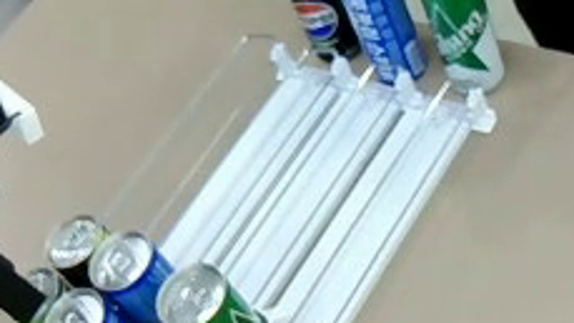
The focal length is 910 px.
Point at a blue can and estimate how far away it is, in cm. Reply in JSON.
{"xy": [129, 269], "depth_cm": 61.6}
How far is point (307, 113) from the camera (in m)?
0.85
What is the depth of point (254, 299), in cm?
74.5
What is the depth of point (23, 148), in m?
0.97
